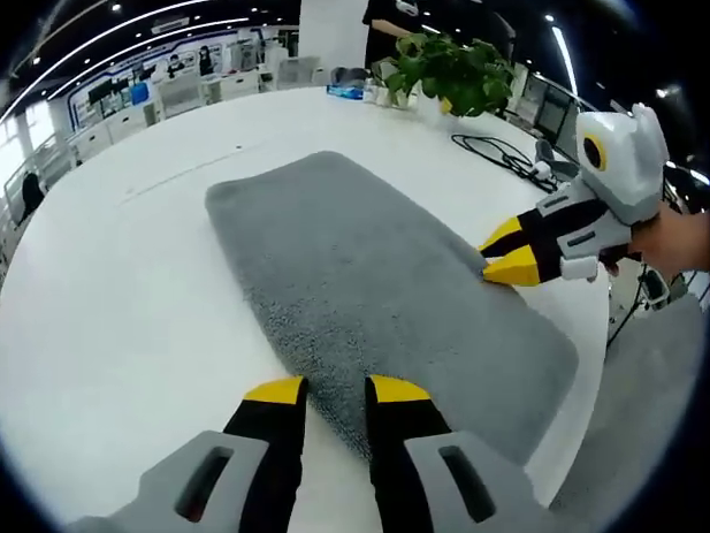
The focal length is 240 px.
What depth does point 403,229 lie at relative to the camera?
20.5 cm

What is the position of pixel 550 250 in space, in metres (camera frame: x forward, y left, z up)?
(0.137, -0.144, 0.012)

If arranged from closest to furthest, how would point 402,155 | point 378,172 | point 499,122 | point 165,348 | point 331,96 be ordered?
point 165,348 → point 378,172 → point 402,155 → point 331,96 → point 499,122

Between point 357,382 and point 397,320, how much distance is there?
4.7 cm

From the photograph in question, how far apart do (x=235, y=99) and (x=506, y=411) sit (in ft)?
3.588

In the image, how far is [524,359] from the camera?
13.4 cm

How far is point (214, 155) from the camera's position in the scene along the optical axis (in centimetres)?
33.4

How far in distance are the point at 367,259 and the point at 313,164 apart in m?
0.157

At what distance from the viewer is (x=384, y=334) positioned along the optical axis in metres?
0.142

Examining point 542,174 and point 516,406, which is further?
point 542,174

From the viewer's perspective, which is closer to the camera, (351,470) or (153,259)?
(351,470)

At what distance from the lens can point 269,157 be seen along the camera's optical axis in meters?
0.332

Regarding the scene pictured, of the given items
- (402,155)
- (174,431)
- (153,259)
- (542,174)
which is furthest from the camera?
(542,174)

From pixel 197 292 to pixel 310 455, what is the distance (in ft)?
0.482

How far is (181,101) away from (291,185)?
8.150ft

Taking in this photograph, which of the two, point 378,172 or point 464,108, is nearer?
point 378,172

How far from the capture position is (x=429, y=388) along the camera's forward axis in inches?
4.79

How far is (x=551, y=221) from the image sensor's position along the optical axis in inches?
5.97

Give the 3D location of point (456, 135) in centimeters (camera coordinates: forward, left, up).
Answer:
(53.4, -26.6, 34.2)

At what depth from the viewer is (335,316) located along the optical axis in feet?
0.480

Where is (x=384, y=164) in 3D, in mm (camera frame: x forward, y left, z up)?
(348, -46, 156)

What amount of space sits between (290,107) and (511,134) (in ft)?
3.177

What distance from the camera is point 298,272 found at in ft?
0.542
